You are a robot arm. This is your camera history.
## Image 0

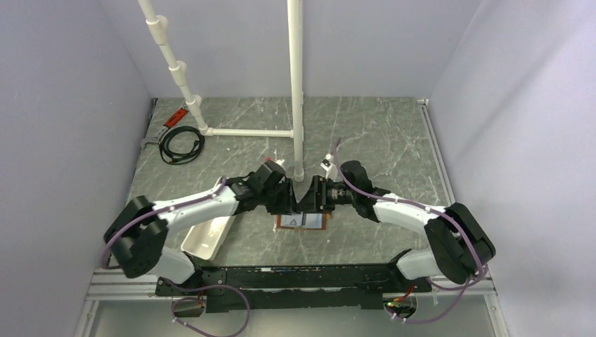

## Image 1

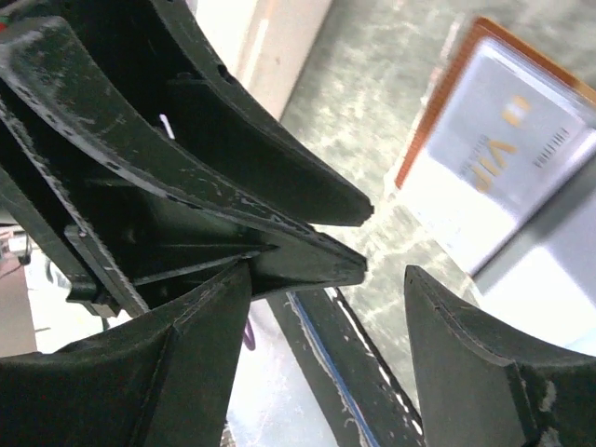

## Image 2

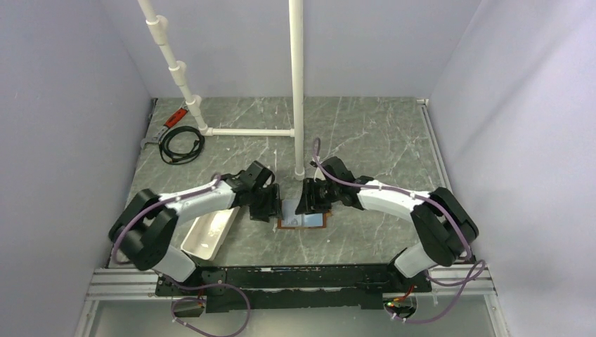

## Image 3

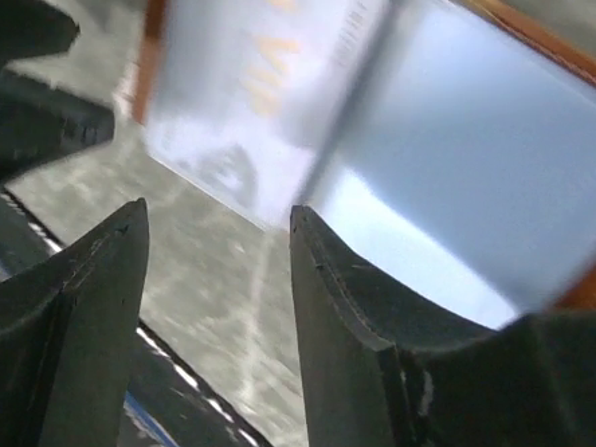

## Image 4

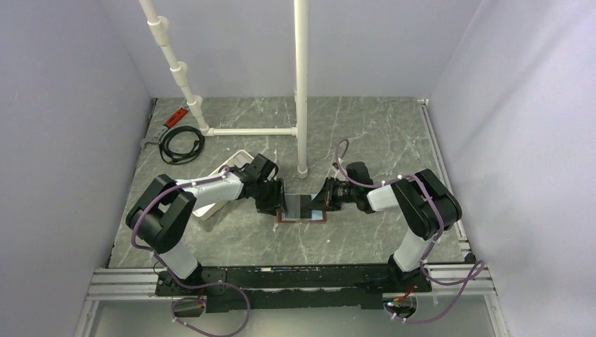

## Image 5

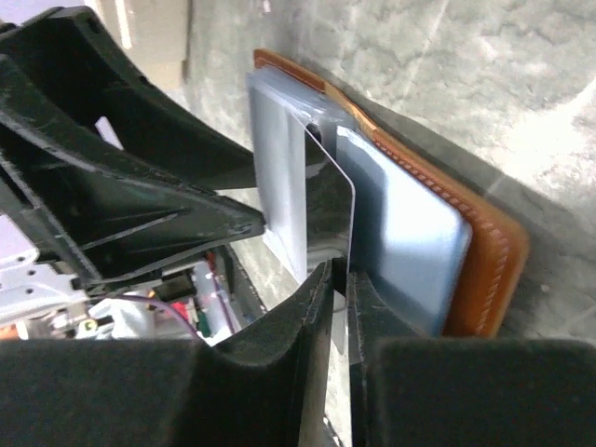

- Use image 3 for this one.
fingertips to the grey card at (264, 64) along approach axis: 40 mm
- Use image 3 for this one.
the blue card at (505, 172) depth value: 132 mm
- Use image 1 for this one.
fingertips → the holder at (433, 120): 108 mm
